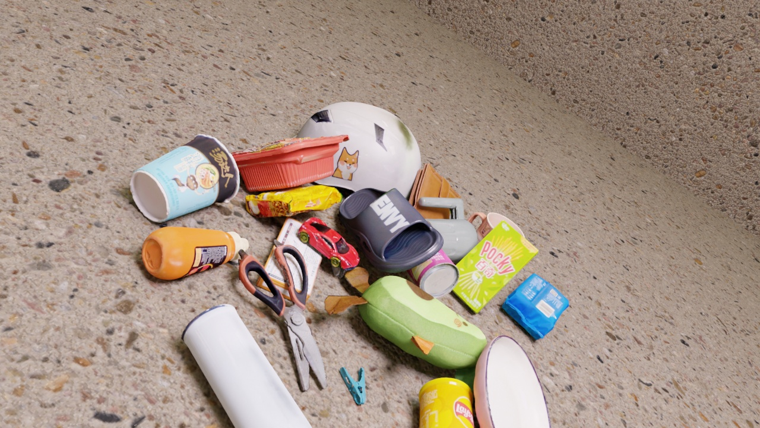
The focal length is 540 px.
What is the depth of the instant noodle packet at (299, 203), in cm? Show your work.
Edge pixels: (246, 209), (341, 194)
Physical size ≈ 15.8 cm
Size in pixels = √((341 − 246)² + (209 − 194)²) = 96 px
Distance from the camera = focal length × physical size ÷ size in pixels = 540 × 15.8 ÷ 96 = 88.9 cm
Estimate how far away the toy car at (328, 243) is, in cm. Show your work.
Edge pixels: (304, 221), (352, 268)
Physical size ≈ 10.4 cm
Size in pixels = √((352 − 304)² + (268 − 221)²) = 67 px
Distance from the camera = focal length × physical size ÷ size in pixels = 540 × 10.4 ÷ 67 = 83.8 cm
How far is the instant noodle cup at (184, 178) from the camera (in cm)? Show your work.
Edge pixels: (132, 195), (235, 161)
Physical size ≈ 15.7 cm
Size in pixels = √((235 − 132)² + (195 − 161)²) = 108 px
Distance from the camera = focal length × physical size ÷ size in pixels = 540 × 15.7 ÷ 108 = 78.5 cm
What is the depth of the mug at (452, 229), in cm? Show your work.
Edge pixels: (424, 197), (458, 261)
Physical size ≈ 13.6 cm
Size in pixels = √((458 − 424)² + (261 − 197)²) = 72 px
Distance from the camera = focal length × physical size ÷ size in pixels = 540 × 13.6 ÷ 72 = 102.0 cm
